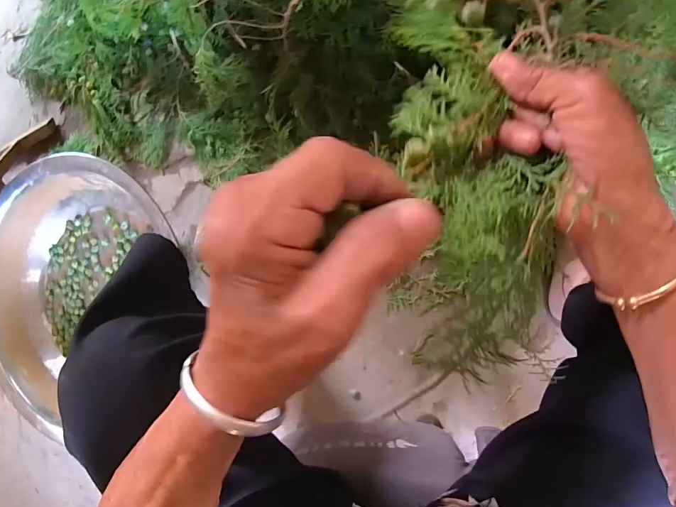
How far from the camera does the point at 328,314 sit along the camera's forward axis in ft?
0.460

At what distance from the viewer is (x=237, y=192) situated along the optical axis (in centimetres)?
14.3

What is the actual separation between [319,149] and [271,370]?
8.0cm

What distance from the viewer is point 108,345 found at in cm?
26.2

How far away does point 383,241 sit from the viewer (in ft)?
0.483

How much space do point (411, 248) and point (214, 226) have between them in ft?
0.221

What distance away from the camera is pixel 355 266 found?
0.470 feet

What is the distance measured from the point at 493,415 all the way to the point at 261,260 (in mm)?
642

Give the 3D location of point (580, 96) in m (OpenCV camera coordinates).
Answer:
(0.109, -0.075, 0.170)

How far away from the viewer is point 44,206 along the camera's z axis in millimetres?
650

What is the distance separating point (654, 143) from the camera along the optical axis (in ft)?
1.843

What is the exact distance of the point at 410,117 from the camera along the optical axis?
0.757ft

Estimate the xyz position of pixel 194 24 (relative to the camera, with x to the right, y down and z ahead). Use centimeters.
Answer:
(-21.5, -33.3, 55.1)

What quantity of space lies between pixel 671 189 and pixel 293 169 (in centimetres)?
76.4

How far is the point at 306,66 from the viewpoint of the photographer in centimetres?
54.2

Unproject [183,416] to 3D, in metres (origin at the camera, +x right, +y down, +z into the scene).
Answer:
(-0.073, 0.073, 0.183)
